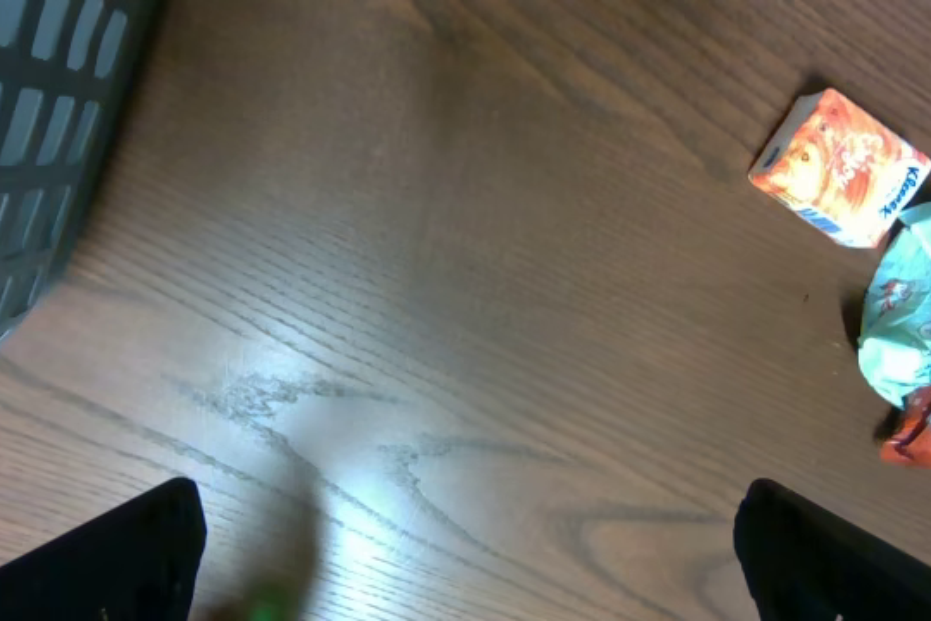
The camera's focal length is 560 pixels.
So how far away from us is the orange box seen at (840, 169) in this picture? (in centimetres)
27.9 centimetres
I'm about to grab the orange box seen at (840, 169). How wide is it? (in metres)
0.074 metres
